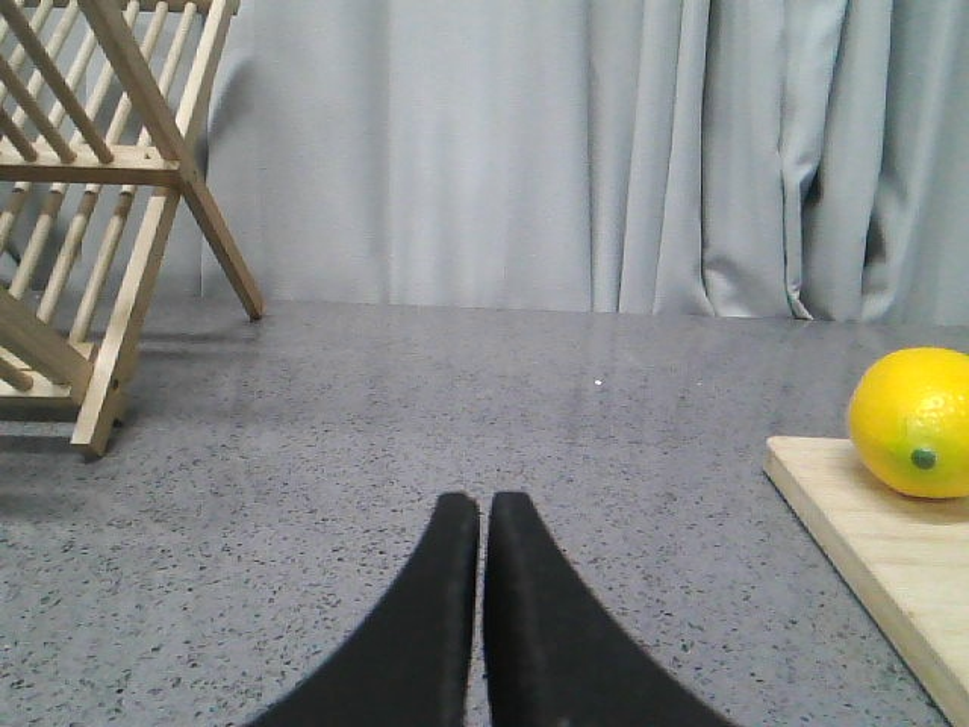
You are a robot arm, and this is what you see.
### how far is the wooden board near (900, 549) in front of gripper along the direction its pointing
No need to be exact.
Approx. 15 centimeters

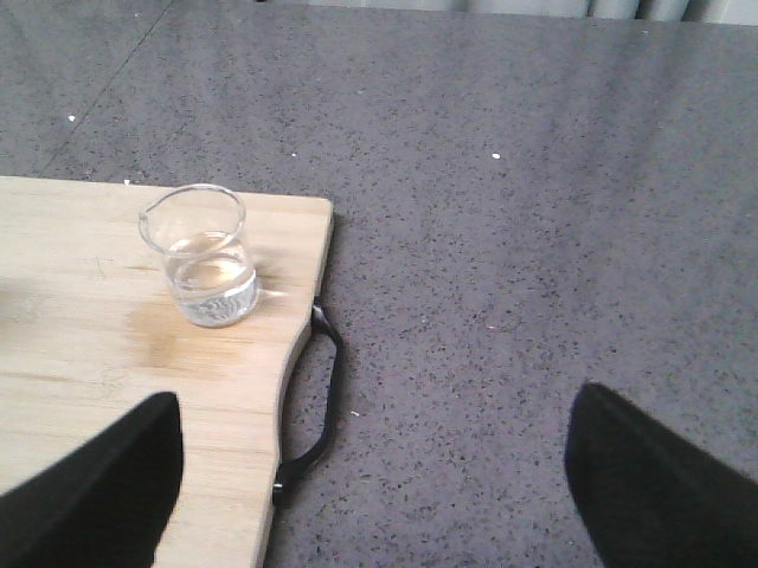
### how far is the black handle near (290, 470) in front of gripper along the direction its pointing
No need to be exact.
Approx. 11 centimeters

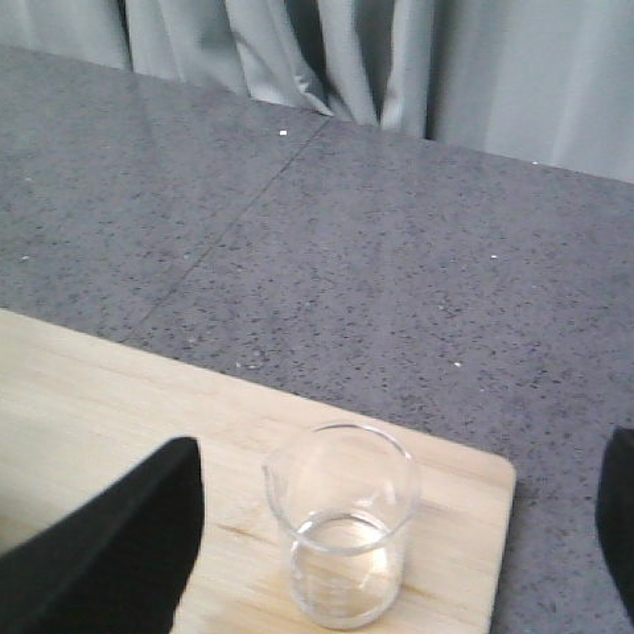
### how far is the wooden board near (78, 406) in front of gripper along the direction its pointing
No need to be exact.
Approx. 16 centimeters

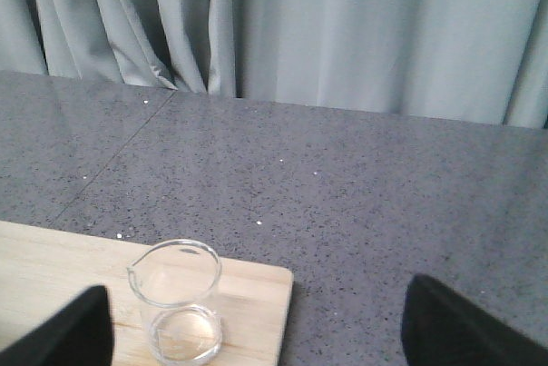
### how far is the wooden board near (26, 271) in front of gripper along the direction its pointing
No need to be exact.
Approx. 18 centimeters

